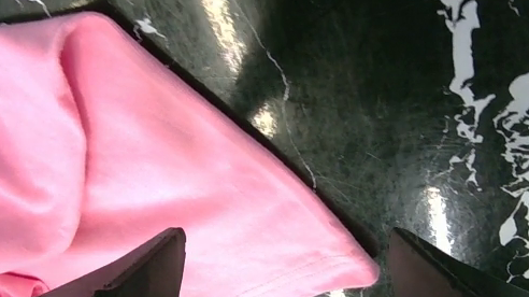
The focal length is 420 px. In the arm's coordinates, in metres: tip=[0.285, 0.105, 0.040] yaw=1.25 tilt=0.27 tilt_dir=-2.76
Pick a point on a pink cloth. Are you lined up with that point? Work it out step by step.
Pink cloth: at (82, 150)
Spot straight below the gripper: (299, 187)
Offset right in the picture ≈ -0.089 m
Offset up in the picture ≈ 0.014 m
Picture right, in the arm's axes = (cos(yaw), sin(yaw)) = (cos(1.25), sin(1.25)) = (0.315, 0.949)
Picture up, in the arm's axes = (-sin(yaw), cos(yaw)) = (-0.949, 0.315)
Move = offset right × picture right + offset up × picture up = -0.089 × (0.315, 0.949) + 0.014 × (-0.949, 0.315) = (-0.041, -0.080) m
New position = tip + move = (0.285, 0.105) + (-0.041, -0.080) = (0.244, 0.025) m
Distance to move = √((-0.041)² + (-0.080)²) = 0.090 m
Lined up (within 0.02 m)? 0.090 ≥ 0.02, so no
